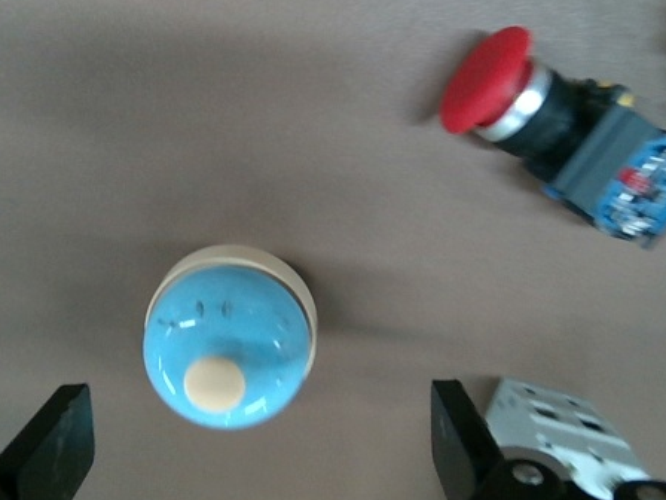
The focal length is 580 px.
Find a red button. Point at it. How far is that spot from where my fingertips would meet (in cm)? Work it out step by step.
Where the fingertips would meet: pixel (261, 392), depth ≈ 16.4 cm
Red button: pixel (482, 90), depth ≈ 17.1 cm
Forward = object depth - fingertip depth = 17.1 - 16.4 = 0.7 cm
Right of the fingertips ≈ 6.5 cm
Down from the fingertips ≈ -8.7 cm
Straight-line distance = √(forward² + right² + down²) = √(0.7² + 6.5² + (-8.7)²) = 10.9 cm
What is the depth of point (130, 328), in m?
0.225
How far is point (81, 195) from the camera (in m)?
0.213
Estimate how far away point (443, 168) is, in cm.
20.5
